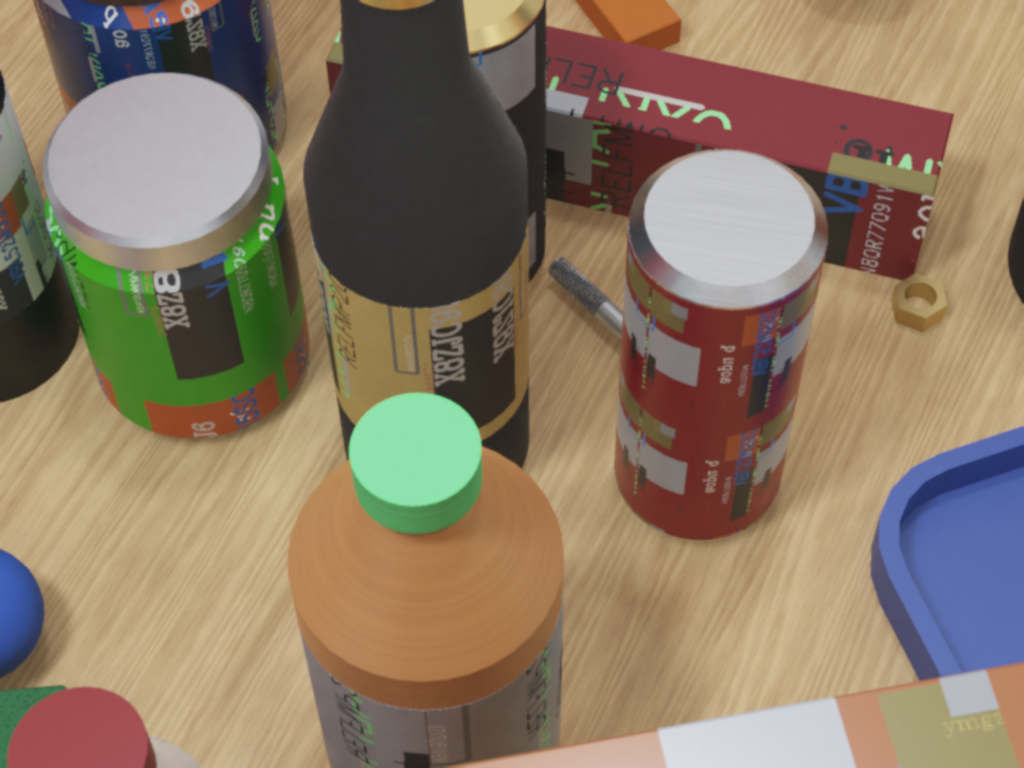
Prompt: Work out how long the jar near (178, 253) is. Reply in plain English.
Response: My estimate is 12cm.

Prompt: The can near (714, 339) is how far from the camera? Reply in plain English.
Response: That's 54cm.

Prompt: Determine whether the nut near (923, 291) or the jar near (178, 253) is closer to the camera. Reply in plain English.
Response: It's the jar.

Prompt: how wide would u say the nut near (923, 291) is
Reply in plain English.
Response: That'd be about 2cm.

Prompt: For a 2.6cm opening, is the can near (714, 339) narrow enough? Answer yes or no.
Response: No.

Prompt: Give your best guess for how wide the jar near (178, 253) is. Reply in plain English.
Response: Maybe 7cm.

